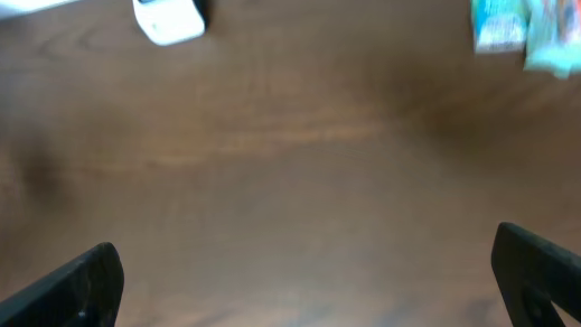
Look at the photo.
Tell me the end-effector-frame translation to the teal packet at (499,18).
Right 0.231m, up 0.019m and forward 0.362m

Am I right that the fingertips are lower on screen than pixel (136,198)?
Yes

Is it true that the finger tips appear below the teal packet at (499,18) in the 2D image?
Yes

